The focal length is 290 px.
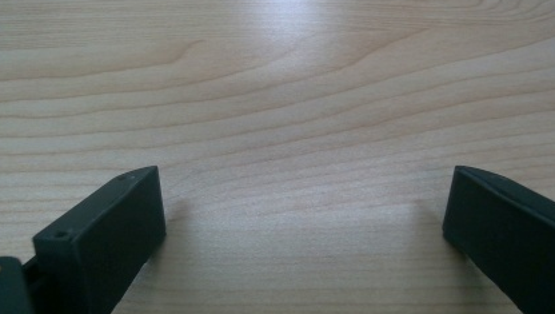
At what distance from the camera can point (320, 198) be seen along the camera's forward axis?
10.2cm

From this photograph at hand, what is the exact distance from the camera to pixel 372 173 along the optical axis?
4.19 inches

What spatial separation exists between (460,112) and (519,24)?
0.227 feet

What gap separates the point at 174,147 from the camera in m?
0.112

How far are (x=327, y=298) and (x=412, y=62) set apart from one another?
10.7cm

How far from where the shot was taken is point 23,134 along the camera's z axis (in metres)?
0.115

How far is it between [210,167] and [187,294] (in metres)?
0.043

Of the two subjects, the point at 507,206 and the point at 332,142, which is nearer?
the point at 507,206

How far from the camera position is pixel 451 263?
9.2 cm

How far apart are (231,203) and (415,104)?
0.279ft

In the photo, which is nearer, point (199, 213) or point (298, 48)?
point (199, 213)

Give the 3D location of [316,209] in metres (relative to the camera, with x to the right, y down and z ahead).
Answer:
(0.014, 0.018, 0.100)

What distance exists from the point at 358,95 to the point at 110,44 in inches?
4.64

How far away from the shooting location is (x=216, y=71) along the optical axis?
129mm

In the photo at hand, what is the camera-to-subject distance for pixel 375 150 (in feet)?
0.363

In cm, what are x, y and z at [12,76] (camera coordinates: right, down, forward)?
(-11.8, -3.6, 12.8)

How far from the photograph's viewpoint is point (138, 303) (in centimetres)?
8.8

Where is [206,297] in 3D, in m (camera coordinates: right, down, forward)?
(-0.022, 0.043, 0.088)

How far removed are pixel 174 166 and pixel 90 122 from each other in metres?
0.042

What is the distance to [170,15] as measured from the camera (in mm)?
146

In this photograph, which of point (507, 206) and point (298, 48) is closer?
point (507, 206)

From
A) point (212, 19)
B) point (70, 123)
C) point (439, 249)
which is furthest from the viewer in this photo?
point (212, 19)

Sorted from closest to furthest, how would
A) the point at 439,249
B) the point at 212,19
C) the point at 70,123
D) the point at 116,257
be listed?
the point at 116,257, the point at 439,249, the point at 70,123, the point at 212,19
